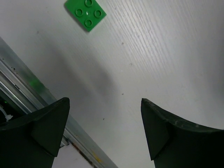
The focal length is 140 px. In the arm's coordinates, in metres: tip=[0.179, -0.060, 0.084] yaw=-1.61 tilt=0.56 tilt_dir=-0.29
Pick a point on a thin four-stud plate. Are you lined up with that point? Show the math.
Thin four-stud plate: at (90, 13)
Spot straight below the gripper: (99, 80)
Error right in the image: about -0.010 m
Error up in the image: about 0.094 m
Image right, in the arm's axes = (cos(yaw), sin(yaw)) = (cos(-1.61), sin(-1.61)) = (-0.039, -0.999)
Image up, in the arm's axes = (-sin(yaw), cos(yaw)) = (0.999, -0.039)
Move = error right * image right + error up * image up = -0.010 * (-0.039, -0.999) + 0.094 * (0.999, -0.039) = (0.094, 0.006) m
New position = tip + move = (0.179, -0.060) + (0.094, 0.006) = (0.273, -0.054) m
Length of the move = sqrt(0.094^2 + 0.006^2) = 0.094 m
Lined up (within 0.02 m)? 0.094 >= 0.02, so no
